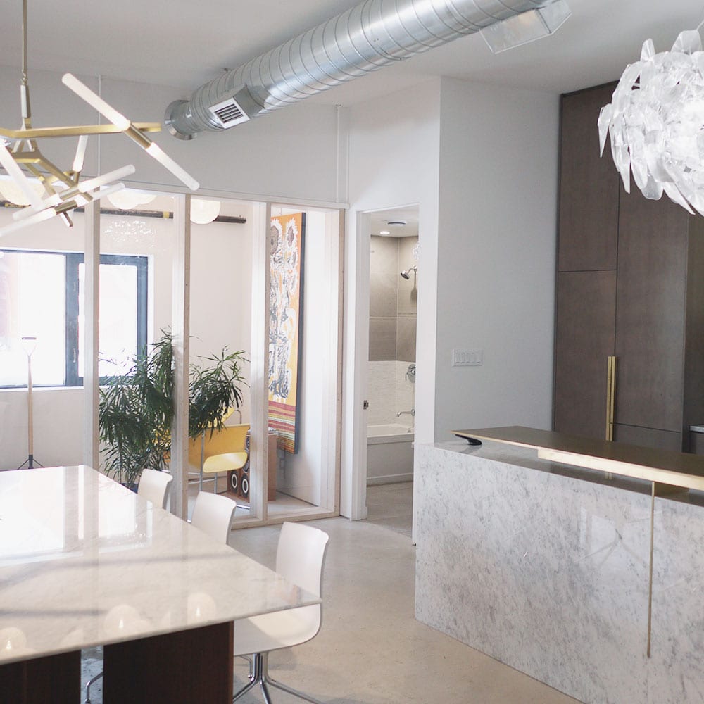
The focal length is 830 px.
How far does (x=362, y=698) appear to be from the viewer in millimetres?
3445

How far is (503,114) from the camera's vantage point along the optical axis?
595 cm

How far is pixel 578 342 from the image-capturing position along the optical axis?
239 inches

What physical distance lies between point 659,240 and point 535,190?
40.2 inches

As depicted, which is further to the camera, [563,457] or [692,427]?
[692,427]

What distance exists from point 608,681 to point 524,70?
3876 mm

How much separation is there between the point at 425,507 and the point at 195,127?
3.04 m

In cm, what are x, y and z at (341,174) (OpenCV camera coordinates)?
(-9, -141, 657)

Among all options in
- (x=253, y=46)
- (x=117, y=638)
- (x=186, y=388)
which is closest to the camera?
(x=117, y=638)

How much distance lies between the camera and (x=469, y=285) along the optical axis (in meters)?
5.83

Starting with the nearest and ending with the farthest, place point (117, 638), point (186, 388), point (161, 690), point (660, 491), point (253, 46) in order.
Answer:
point (117, 638) < point (161, 690) < point (660, 491) < point (253, 46) < point (186, 388)

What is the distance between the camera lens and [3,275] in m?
5.51

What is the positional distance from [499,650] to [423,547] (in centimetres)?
66

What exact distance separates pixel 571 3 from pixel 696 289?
6.91 ft

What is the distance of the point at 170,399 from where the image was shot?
20.0 feet

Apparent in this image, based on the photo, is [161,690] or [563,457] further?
[563,457]

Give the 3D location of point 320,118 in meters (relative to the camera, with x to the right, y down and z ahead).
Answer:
(-0.24, -1.82, 6.45)

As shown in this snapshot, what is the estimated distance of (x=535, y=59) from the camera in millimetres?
5250

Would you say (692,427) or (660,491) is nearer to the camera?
(660,491)

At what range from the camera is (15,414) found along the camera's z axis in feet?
18.3

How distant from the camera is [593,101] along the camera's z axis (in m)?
5.91

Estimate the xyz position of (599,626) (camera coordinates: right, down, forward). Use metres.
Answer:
(1.00, 1.11, 3.35)

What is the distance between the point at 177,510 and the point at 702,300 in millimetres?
3930
